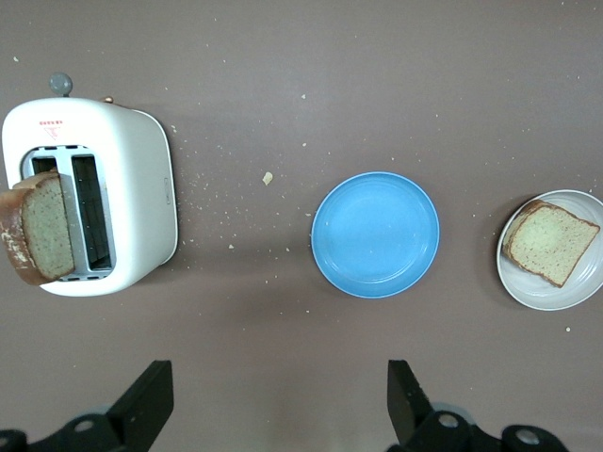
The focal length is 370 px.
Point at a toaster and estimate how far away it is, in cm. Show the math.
Position in the image: (107, 150)
Edge pixels: (77, 98), (107, 293)
Apparent size = √((107 - 77)² + (293 - 98)²) = 197 px
Physical size ≈ 21.7 cm
Distance from the camera = focal length × physical size / apparent size = 370 × 21.7 / 197 = 40.8 cm
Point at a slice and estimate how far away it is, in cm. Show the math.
Position in the image: (34, 228)
Edge pixels: (25, 180), (43, 283)
Apparent size = √((43 - 25)² + (283 - 180)²) = 105 px
Physical size ≈ 10.3 cm
Distance from the camera = focal length × physical size / apparent size = 370 × 10.3 / 105 = 36.3 cm
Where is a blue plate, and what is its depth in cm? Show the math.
Position in the image: (375, 228)
Edge pixels: (311, 235), (438, 235)
Apparent size = 438 - 311 = 127 px
Physical size ≈ 20.0 cm
Distance from the camera = focal length × physical size / apparent size = 370 × 20.0 / 127 = 58.3 cm
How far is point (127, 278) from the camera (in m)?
0.42
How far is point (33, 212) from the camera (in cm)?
34.9
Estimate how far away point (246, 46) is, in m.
0.53
